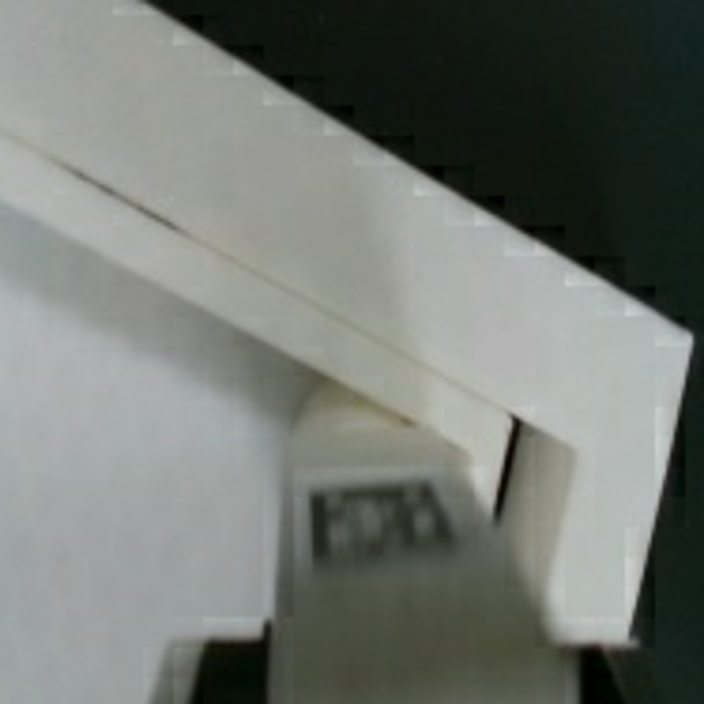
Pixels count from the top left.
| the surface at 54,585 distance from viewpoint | 5.8in |
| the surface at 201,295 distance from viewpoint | 4.6in |
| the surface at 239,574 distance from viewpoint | 5.9in |
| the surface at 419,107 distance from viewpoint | 5.6in |
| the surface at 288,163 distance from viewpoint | 4.5in |
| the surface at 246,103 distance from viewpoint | 4.4in |
